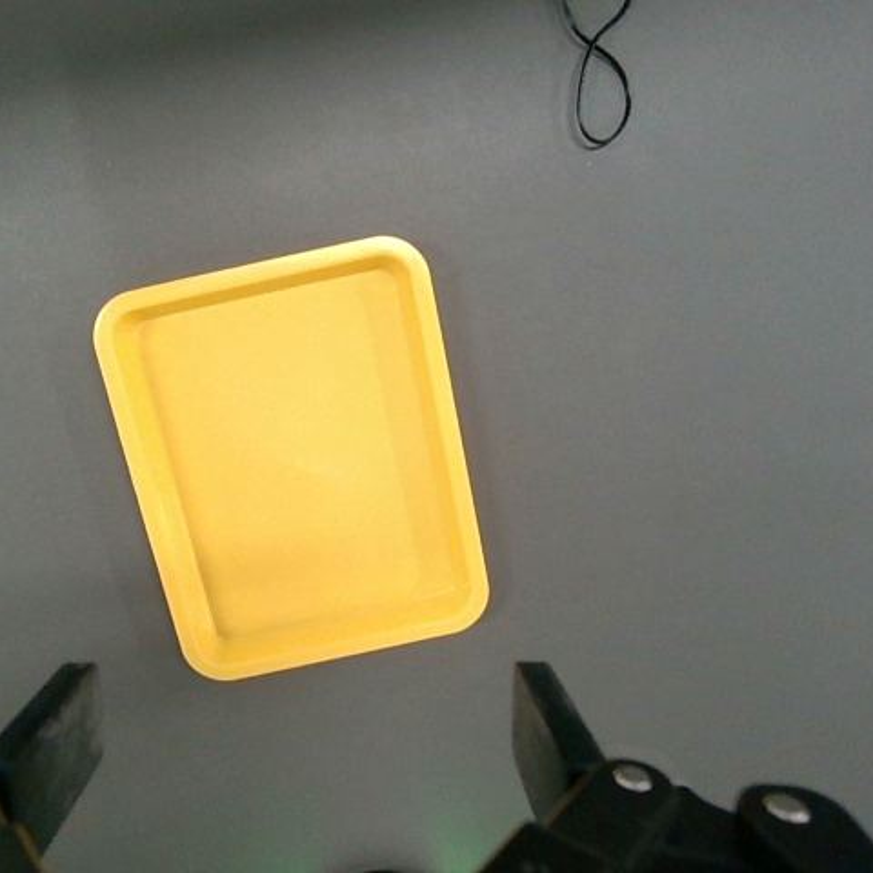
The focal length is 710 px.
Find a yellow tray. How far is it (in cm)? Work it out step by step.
Location: (142, 491)
Opposite edges: (252, 265), (337, 660)
Span in pixels = √((337 - 252)² + (660 - 265)²) = 404 px
Physical span ≈ 33.6 cm
Distance from the camera = focal length × physical span / span in pixels = 710 × 33.6 / 404 = 59.0 cm
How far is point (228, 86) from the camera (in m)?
0.540
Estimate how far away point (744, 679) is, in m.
0.644
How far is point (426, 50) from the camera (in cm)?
53.8
